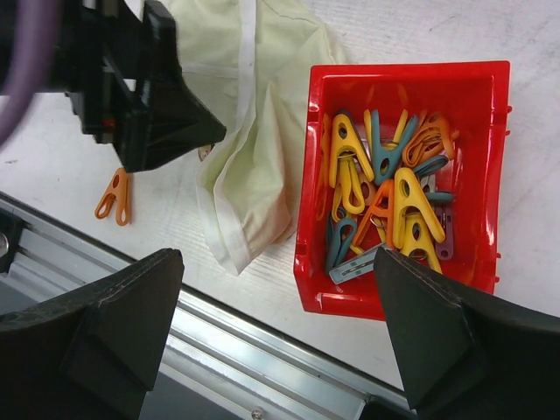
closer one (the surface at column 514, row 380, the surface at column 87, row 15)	surface at column 514, row 380
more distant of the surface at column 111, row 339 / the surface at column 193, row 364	surface at column 193, row 364
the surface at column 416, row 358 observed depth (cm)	11
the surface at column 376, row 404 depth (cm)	29
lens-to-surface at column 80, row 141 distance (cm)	37
